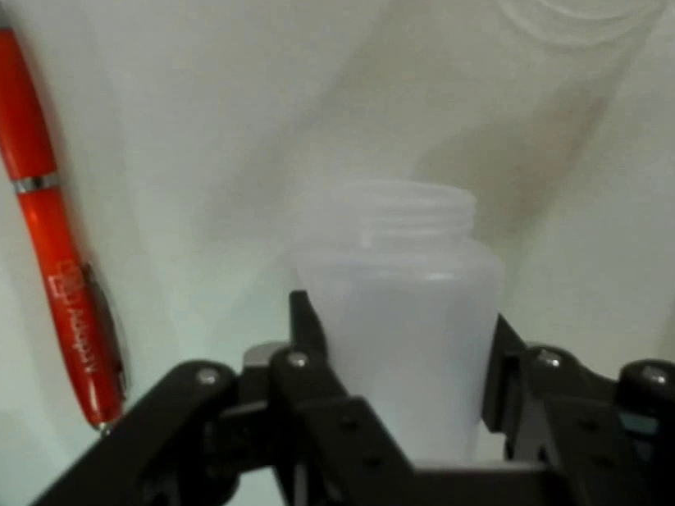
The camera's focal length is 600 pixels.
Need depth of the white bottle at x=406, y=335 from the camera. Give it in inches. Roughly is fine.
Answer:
6
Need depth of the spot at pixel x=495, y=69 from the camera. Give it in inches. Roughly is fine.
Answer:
7
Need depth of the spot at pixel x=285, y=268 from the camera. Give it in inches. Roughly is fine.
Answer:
7
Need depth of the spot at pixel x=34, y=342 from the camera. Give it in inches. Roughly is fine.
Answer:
7
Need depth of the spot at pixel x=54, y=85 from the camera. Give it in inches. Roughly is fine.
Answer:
6
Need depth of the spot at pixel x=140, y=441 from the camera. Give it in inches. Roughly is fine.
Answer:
4
